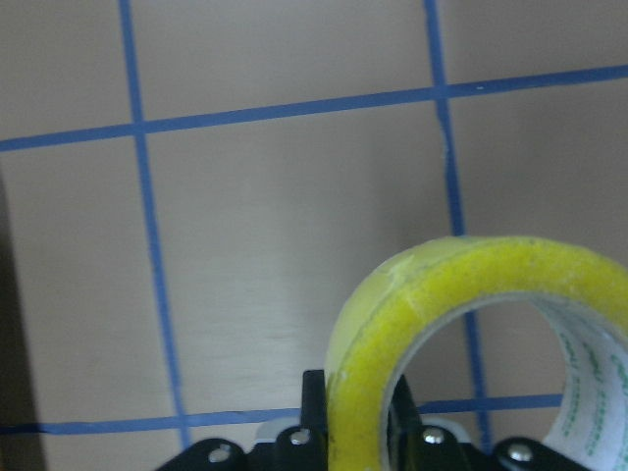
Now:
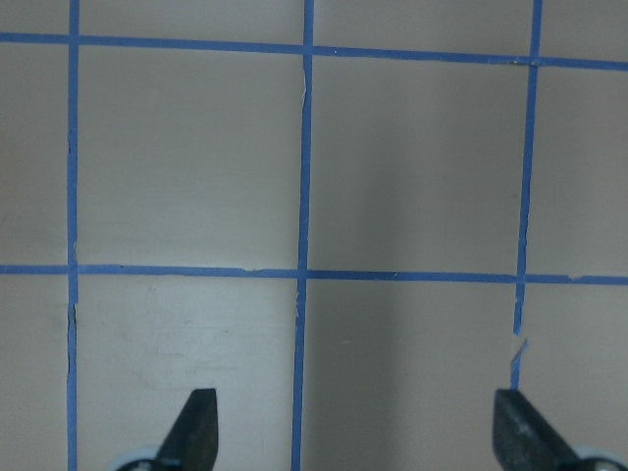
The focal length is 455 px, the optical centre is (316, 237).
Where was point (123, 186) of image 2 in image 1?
[226, 309]
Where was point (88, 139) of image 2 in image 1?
[177, 256]
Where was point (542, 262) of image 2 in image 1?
out of view
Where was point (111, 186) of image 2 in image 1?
[212, 311]
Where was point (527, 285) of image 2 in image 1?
out of view
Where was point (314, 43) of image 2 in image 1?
[448, 82]
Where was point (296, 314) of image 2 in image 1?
hidden
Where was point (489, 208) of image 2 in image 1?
out of view
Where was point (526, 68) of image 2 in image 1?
out of view
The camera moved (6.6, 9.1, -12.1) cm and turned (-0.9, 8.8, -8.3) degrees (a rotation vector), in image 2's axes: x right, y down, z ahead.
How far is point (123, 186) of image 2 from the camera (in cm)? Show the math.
In image 1: (226, 309)
Lens distortion: small
Corrected for the turn = (226, 309) rotated by (0.9, -8.8, 8.3) degrees = (141, 285)
Parallax in y = 285 - 186 = 99 px
Pixels from centre = 285 - 237 = 48 px
Depth = (focal length * move down - pixels from centre * move ahead) / parallax = (455 * 9.1 - 48 * (-12.1)) / 99 = (4140.5 - (-580.8)) / 99 = 4721.3 / 99 = 47.7 cm
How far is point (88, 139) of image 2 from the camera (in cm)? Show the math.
In image 1: (177, 256)
Lens distortion: small
Corrected for the turn = (177, 256) rotated by (0.9, -8.8, 8.3) degrees = (96, 223)
Parallax in y = 223 - 139 = 84 px
Pixels from centre = 223 - 237 = -14 px
Depth = (focal length * move down - pixels from centre * move ahead) / parallax = (455 * 9.1 - (-14) * (-12.1)) / 84 = (4140.5 - 169.4) / 84 = 3971.1 / 84 = 47.3 cm
